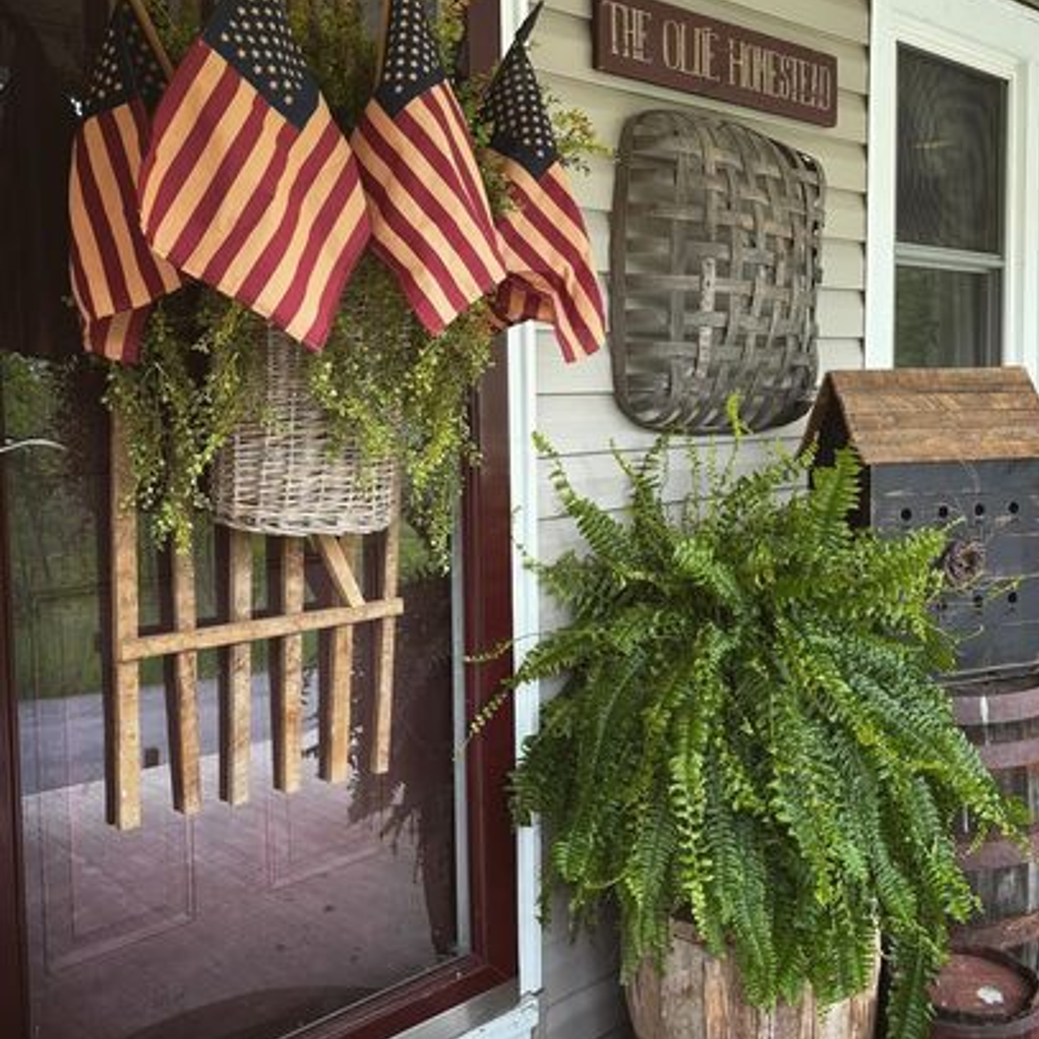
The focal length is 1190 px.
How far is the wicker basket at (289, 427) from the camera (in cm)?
174.2
